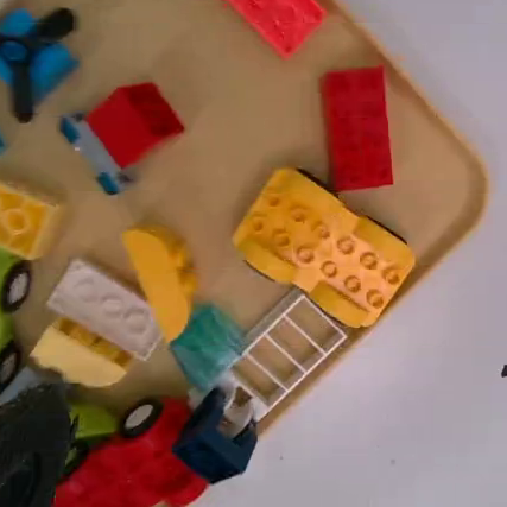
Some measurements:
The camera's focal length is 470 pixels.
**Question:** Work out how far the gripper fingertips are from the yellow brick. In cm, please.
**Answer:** 21.6

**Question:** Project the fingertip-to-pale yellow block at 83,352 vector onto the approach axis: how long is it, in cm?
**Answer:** 12.5

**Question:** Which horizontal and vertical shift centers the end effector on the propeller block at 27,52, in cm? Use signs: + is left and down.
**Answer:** (13.3, -5.4)

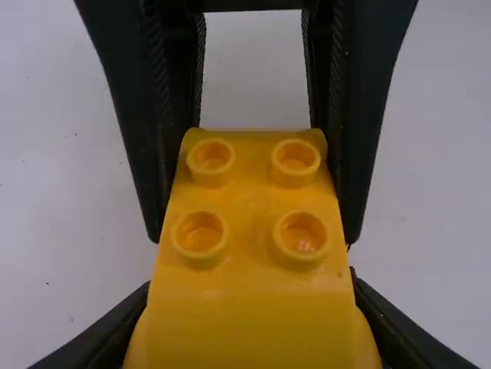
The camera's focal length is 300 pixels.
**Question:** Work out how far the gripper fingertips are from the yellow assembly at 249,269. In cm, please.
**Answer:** 4.6

